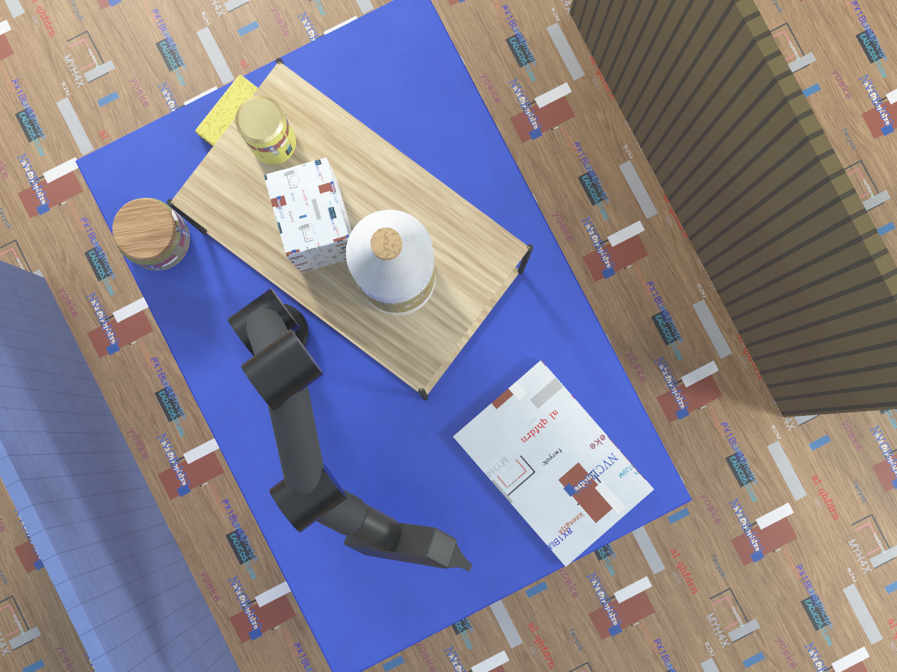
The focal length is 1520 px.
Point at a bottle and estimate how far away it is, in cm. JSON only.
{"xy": [392, 261], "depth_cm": 147.7}
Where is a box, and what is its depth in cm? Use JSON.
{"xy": [309, 214], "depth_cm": 160.7}
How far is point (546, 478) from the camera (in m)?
1.981
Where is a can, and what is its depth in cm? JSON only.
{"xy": [265, 129], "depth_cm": 163.9}
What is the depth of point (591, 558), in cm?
258.6
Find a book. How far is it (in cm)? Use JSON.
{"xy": [553, 463], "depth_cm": 198.3}
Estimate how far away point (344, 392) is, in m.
2.001
